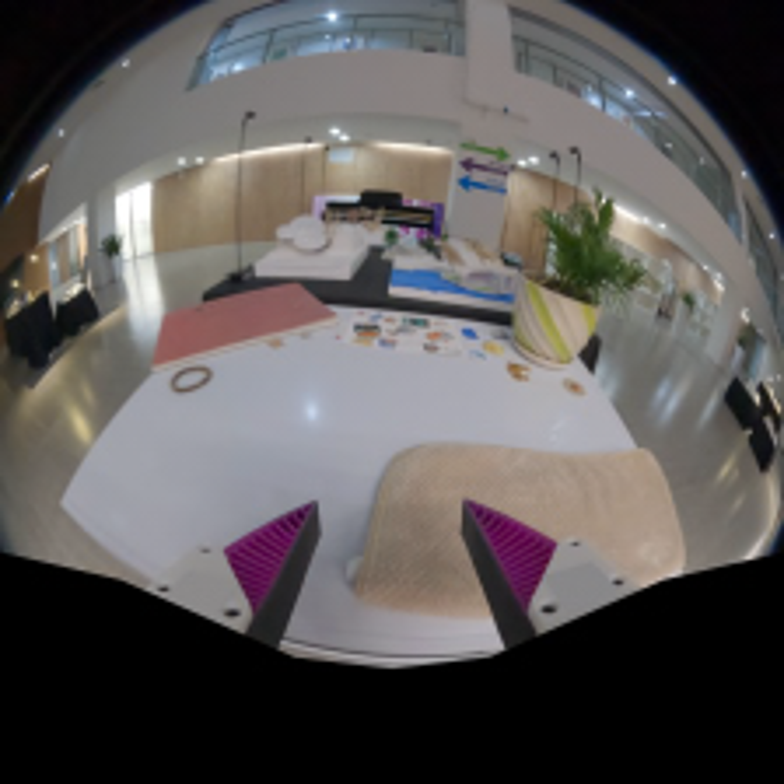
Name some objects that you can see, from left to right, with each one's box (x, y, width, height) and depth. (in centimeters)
- pink book: [154, 284, 182, 87]; 50.7 cm
- beige cloth mat: [354, 444, 332, 172]; 22.8 cm
- black chair: [360, 189, 42, 21]; 329.4 cm
- striped plant pot: [511, 276, 87, 92]; 47.3 cm
- green potted plant: [511, 189, 137, 179]; 45.4 cm
- black chair: [578, 332, 24, 42]; 76.2 cm

